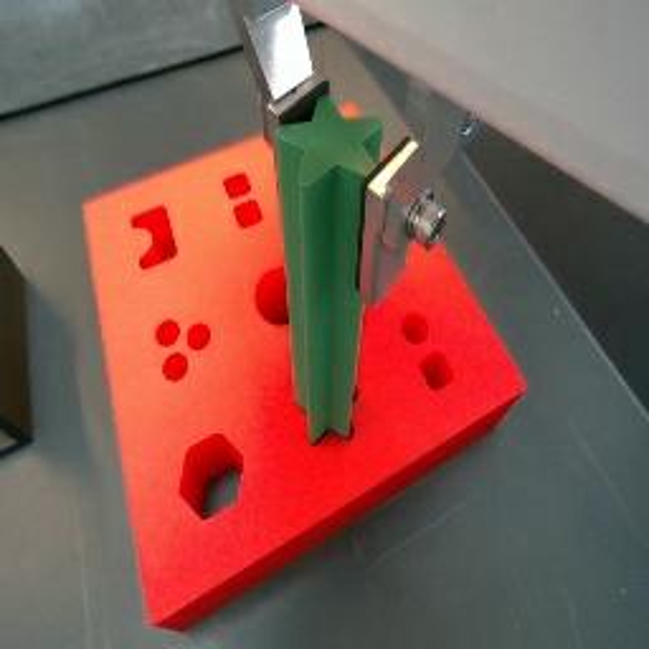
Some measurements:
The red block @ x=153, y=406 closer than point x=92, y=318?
yes
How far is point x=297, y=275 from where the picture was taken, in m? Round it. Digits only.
0.15
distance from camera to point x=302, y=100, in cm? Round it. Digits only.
13
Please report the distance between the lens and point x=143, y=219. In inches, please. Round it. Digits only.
11
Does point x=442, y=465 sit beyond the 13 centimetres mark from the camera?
yes
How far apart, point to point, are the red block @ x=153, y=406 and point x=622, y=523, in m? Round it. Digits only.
0.30
